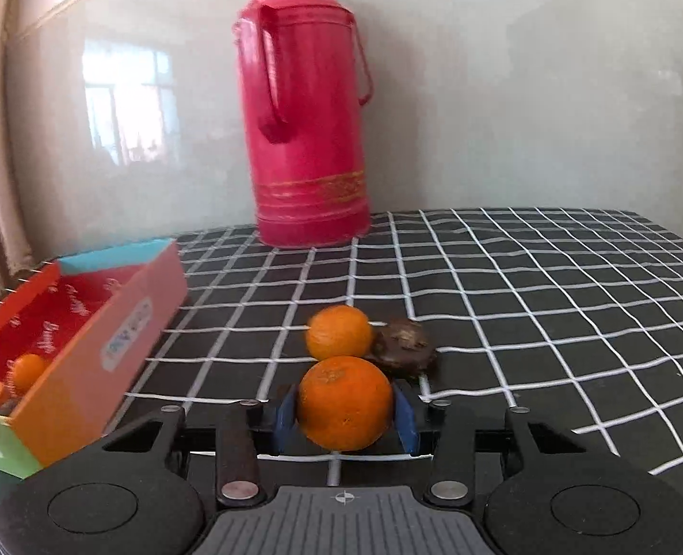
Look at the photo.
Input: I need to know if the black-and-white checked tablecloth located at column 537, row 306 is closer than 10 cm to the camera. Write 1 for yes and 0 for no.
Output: 0
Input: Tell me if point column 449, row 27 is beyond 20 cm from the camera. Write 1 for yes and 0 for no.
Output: 1
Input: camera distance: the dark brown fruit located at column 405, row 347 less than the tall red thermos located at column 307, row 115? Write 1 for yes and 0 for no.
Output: 1
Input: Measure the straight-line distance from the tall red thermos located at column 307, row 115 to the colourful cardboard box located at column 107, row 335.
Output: 28.4 cm
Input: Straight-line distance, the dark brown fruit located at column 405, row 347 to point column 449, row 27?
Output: 48.0 cm
